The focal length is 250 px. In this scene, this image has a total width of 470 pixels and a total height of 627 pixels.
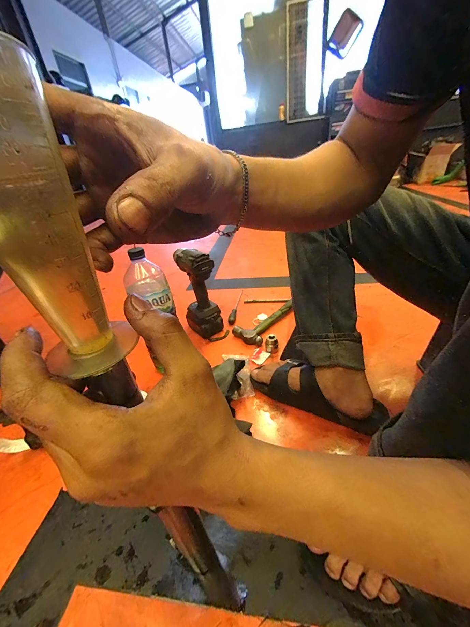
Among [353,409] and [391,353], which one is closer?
[353,409]

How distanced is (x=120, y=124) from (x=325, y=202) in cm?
20.5

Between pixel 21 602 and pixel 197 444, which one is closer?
pixel 197 444

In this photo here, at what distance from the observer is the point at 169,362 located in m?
0.141

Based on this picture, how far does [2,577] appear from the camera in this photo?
0.348m

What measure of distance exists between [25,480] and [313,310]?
0.619m

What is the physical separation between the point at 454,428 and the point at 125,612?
1.426 ft

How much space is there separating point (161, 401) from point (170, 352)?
26 mm

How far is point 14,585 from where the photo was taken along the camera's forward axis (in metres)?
0.338

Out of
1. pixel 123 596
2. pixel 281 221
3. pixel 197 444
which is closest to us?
pixel 197 444

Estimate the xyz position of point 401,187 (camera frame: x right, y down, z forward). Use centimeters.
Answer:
(28.6, -21.6, 42.9)

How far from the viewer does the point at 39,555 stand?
361 mm

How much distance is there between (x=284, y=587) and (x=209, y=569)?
9.8 centimetres

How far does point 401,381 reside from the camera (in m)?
0.557

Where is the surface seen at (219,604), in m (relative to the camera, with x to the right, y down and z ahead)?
(-0.018, 0.353, 0.304)

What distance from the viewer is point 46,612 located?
0.315m

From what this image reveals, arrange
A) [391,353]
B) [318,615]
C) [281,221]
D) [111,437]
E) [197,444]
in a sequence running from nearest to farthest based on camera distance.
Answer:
[111,437] < [197,444] < [281,221] < [318,615] < [391,353]

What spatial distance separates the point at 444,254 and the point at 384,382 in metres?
0.287

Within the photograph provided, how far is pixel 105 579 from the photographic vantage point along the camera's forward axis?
336 millimetres

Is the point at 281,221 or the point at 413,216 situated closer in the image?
the point at 281,221

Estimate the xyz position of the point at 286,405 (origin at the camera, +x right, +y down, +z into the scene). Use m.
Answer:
(0.108, 0.193, 0.528)

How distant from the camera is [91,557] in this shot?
0.356m

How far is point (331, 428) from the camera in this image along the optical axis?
0.483 metres
